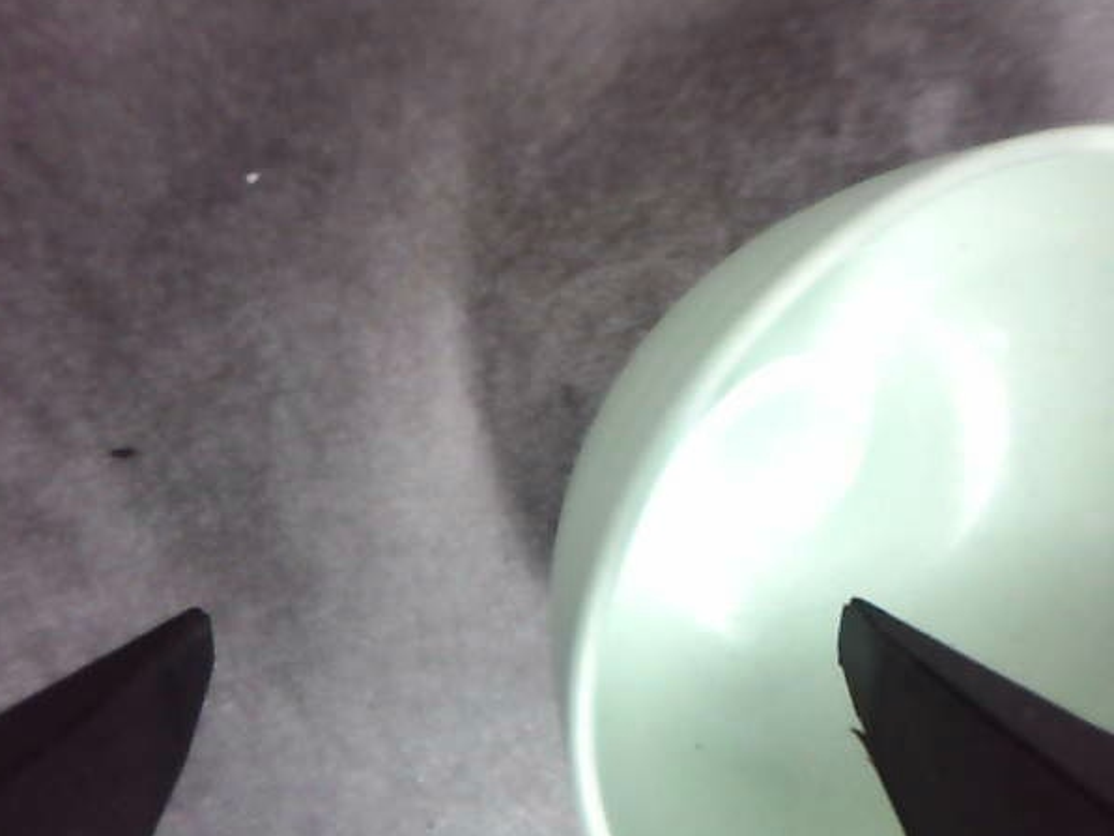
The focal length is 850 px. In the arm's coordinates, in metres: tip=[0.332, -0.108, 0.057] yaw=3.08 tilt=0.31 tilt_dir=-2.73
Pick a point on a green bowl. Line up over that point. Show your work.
Green bowl: pixel (871, 412)
Going straight down, the gripper lands at: (536, 627)
Offset right in the image ≈ 0.076 m
Offset up in the image ≈ 0.022 m
Image right, in the arm's axes = (cos(yaw), sin(yaw)) = (cos(3.08), sin(3.08)) = (-0.998, 0.062)
Image up, in the arm's axes = (-sin(yaw), cos(yaw)) = (-0.062, -0.998)
Move = offset right × image right + offset up × image up = 0.076 × (-0.998, 0.062) + 0.022 × (-0.062, -0.998) = (-0.077, -0.017) m
New position = tip + move = (0.332, -0.108) + (-0.077, -0.017) = (0.255, -0.125) m
Distance to move = √((-0.077)² + (-0.017)²) = 0.079 m
Already lined up (within 0.02 m)? 0.079 ≥ 0.02, so no
